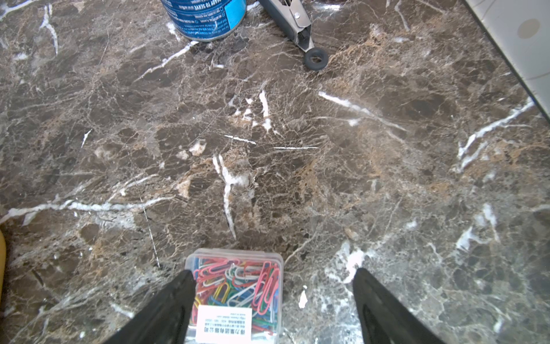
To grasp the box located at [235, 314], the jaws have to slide left.
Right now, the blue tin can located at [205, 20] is two hundred fourteen millimetres from the gripper tips.
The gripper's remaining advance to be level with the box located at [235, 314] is ten millimetres.
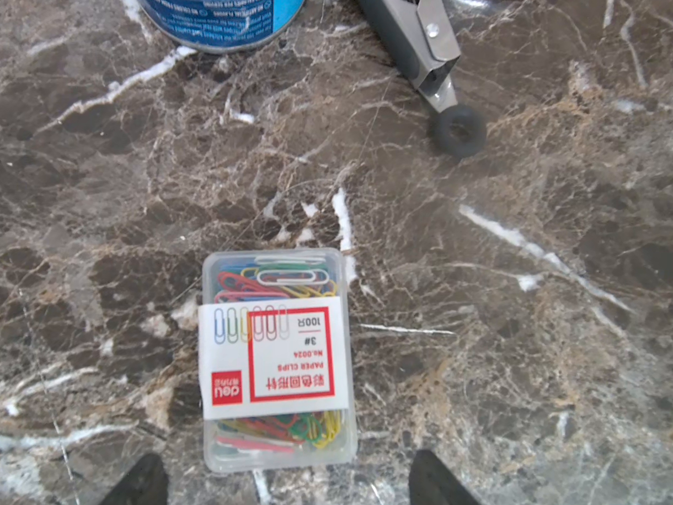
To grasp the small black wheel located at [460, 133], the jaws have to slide right.
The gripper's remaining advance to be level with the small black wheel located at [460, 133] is one hundred ten millimetres.
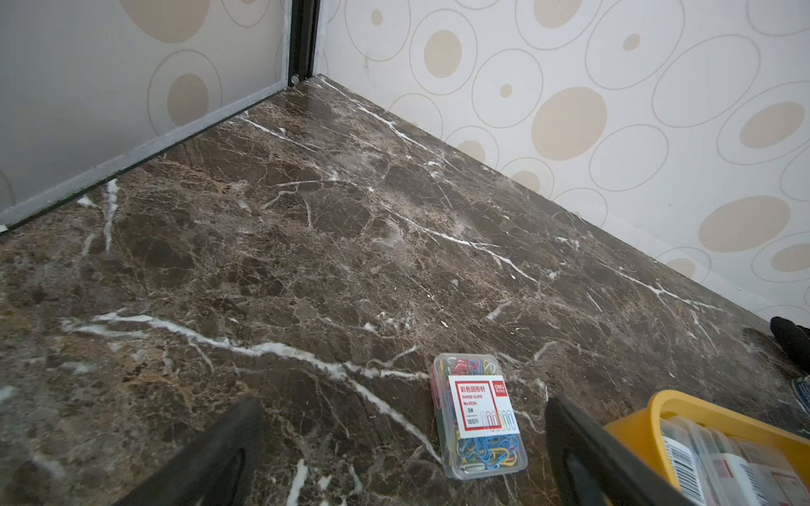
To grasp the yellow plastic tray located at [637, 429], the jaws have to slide right.
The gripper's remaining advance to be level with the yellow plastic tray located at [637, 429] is fifty-seven millimetres.
